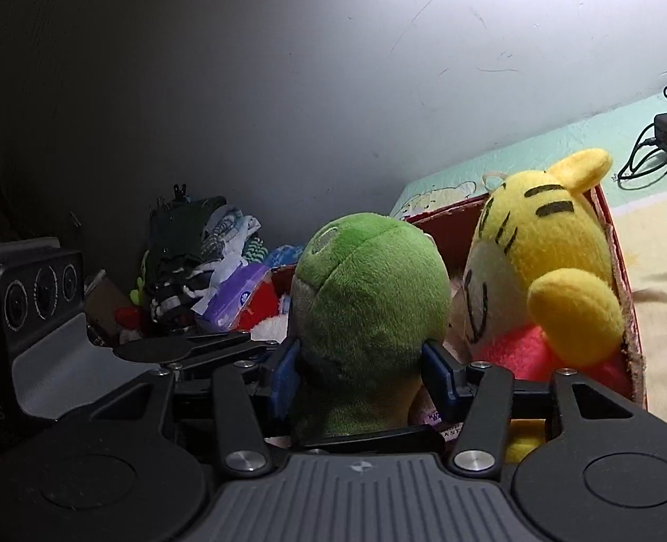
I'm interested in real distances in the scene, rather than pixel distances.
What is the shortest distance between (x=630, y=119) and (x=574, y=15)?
0.18 metres

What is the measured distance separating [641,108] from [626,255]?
0.34 metres

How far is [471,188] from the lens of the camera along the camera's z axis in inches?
21.96

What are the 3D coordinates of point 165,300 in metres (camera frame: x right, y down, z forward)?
(-0.373, 0.069, 0.810)

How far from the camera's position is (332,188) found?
32.62 inches

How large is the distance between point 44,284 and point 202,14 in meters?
0.76

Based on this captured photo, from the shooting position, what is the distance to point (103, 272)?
46.89 inches

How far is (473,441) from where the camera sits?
6.2 centimetres

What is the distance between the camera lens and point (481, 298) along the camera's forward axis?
172 millimetres

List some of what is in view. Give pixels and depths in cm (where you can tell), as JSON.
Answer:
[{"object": "green plush toy", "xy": [370, 309], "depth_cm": 12.3}, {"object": "yellow tiger plush", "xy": [544, 268]}]

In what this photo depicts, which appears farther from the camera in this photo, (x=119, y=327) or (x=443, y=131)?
(x=119, y=327)

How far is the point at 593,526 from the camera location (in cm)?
3.6

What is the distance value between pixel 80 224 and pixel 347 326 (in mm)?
1840

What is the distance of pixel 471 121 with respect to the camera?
1.975 feet

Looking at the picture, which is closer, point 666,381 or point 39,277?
point 39,277

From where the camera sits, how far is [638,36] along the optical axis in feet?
1.22

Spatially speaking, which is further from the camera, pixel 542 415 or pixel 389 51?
pixel 389 51

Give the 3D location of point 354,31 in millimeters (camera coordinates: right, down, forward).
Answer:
(30, -407, 577)
